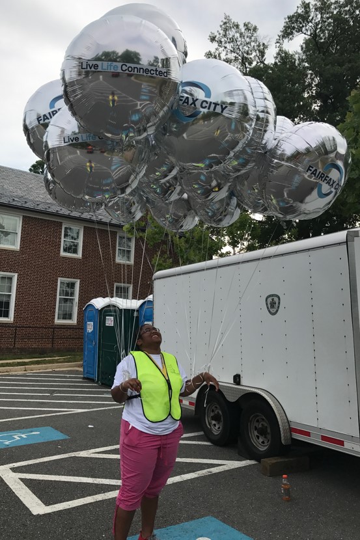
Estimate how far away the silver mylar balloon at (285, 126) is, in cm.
455.5
